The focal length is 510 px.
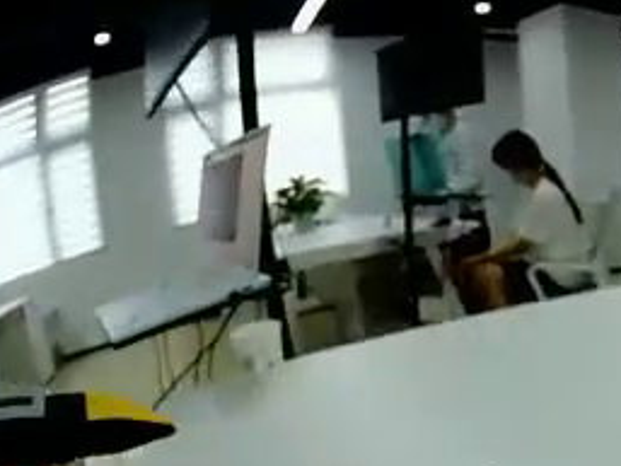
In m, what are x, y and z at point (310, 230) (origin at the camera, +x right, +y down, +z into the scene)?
(-0.001, -0.014, 3.066)

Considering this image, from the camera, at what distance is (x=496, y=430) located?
43.2 centimetres

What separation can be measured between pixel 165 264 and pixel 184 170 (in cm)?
86.0

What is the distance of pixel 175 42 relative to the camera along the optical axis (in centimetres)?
79.6

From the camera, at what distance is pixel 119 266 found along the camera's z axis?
4.65 meters

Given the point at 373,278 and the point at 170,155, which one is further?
the point at 170,155

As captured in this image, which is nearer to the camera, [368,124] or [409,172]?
[409,172]

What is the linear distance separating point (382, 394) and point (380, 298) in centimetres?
226.9

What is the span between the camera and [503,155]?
209.9 centimetres

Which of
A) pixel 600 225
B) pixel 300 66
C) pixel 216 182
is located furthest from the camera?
pixel 300 66

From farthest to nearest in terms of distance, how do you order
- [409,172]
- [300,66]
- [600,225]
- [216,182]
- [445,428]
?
[300,66] → [600,225] → [409,172] → [216,182] → [445,428]

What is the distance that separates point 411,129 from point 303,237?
1031 mm

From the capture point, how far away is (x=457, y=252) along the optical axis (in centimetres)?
236.5

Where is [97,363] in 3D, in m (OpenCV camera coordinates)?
(-1.983, 0.992, 4.286)

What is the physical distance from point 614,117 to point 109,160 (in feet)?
14.72

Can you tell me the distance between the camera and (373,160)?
187.24 inches

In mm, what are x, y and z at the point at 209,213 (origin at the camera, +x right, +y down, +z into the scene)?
(-202, -45, 1006)

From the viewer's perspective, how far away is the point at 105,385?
362.7 cm

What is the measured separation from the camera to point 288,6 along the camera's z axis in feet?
14.14

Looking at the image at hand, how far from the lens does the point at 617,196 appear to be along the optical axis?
6.919 ft

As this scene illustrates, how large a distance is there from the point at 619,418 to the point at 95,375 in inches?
165.91

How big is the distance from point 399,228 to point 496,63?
3272mm
